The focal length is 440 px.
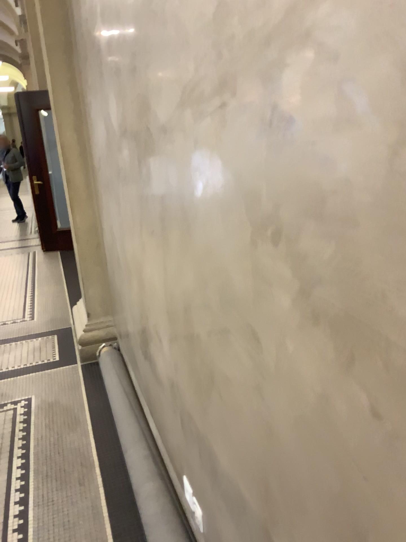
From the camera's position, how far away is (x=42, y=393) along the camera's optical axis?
281cm

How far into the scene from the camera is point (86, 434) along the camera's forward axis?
2385mm

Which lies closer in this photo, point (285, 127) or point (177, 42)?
point (285, 127)

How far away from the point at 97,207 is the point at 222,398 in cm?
199

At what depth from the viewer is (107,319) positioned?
3.16 meters

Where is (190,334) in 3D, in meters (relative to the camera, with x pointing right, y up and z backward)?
(-0.04, -0.18, -1.22)

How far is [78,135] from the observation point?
3.10 m

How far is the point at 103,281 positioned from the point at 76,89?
4.21 feet

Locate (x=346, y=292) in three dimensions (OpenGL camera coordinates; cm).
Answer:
(17, -3, -51)

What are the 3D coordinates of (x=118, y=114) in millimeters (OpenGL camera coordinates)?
(-333, 603, -1727)

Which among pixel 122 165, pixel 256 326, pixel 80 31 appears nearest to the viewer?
pixel 256 326

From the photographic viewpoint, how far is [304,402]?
650 millimetres

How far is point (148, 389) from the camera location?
205 cm

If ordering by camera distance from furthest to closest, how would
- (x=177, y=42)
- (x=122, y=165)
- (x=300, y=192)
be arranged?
(x=122, y=165), (x=177, y=42), (x=300, y=192)

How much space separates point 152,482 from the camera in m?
1.85

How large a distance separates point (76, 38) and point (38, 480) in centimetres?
238

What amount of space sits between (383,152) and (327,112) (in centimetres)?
10

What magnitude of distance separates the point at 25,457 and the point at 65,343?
4.46 feet

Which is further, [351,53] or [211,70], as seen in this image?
[211,70]

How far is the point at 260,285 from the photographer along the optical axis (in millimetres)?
740

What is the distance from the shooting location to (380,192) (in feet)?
1.41

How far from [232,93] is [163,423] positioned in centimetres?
149

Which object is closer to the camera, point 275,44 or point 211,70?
point 275,44
